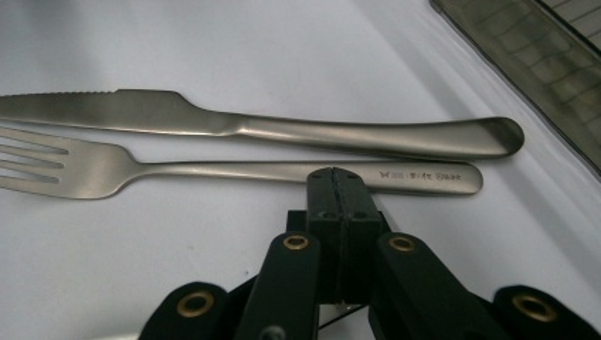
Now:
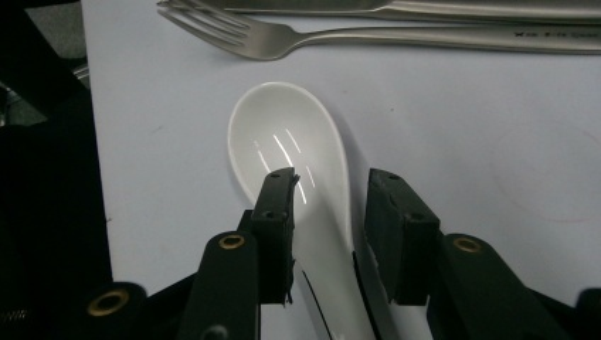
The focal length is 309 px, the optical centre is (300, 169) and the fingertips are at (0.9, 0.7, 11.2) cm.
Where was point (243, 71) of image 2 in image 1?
[59, 215]
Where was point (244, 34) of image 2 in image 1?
[58, 164]
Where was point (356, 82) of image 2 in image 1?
[205, 233]
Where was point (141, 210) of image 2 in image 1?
out of view
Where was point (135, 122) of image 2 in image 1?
out of view
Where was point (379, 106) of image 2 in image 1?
[231, 270]
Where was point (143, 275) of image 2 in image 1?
out of view
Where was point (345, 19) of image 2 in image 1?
[193, 139]
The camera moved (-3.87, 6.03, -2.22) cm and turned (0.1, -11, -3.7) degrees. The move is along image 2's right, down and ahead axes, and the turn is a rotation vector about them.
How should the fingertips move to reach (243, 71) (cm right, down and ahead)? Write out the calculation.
In image 1: (59, 215)
Lens distortion: small
Corrected for the turn = (59, 215) rotated by (-0.1, 11, 3.7) degrees = (141, 198)
Shift in y = 198 - 71 = 127 px
Pixels from centre = 198 - 169 = 29 px
Depth = (focal length * move down - pixels from centre * move ahead) / shift = (309 * 6.03 - 29 * (-2.22)) / 127 = (1863.27 - (-64.38)) / 127 = 1927.65 / 127 = 15.2 cm
Right of the camera = (x - centre x) * depth / focal length = (243 - 300) * 15.2 / 309 = -2.8 cm
Down from the camera = (y - centre y) * depth / focal length = (71 - 169) * 15.2 / 309 = -4.8 cm
Offset = (right, down, depth) - fingertips = (-2.8, -4.8, 15.2) - (0.9, 0.7, 11.2) = (-3.7, -5.5, 4.0) cm
Would the fingertips close on that exact spot? no
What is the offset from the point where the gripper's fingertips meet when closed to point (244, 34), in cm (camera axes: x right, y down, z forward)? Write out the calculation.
In image 1: (58, 164)
Lens distortion: small
Corrected for the turn = (58, 164) rotated by (-0.1, 11, 3.7) degrees = (143, 153)
Shift in y = 153 - 34 = 119 px
Pixels from centre = 153 - 169 = -16 px
Depth = (focal length * move down - pixels from centre * move ahead) / shift = (309 * 6.03 - (-16) * (-2.22)) / 119 = (1863.27 - 35.52) / 119 = 1827.75 / 119 = 15.4 cm
Right of the camera = (x - centre x) * depth / focal length = (244 - 300) * 15.4 / 309 = -2.8 cm
Down from the camera = (y - centre y) * depth / focal length = (34 - 169) * 15.4 / 309 = -6.7 cm
Offset = (right, down, depth) - fingertips = (-2.8, -6.7, 15.4) - (0.9, 0.7, 11.2) = (-3.7, -7.4, 4.2) cm
Would the fingertips close on that exact spot? no
